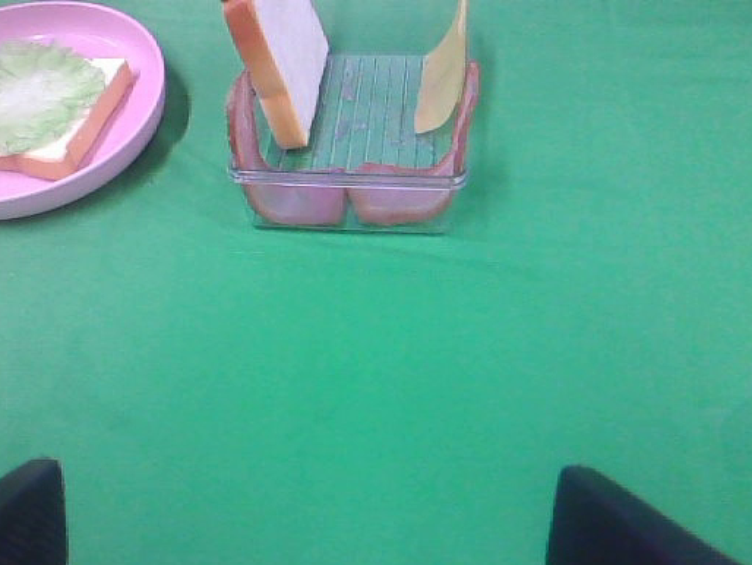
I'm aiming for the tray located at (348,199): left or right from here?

Right

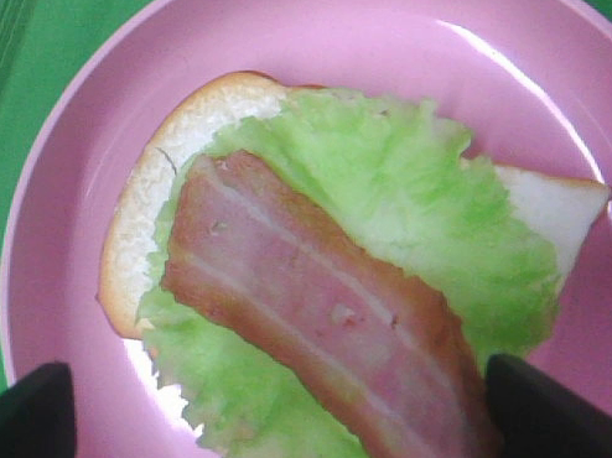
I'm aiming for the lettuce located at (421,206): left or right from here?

Right

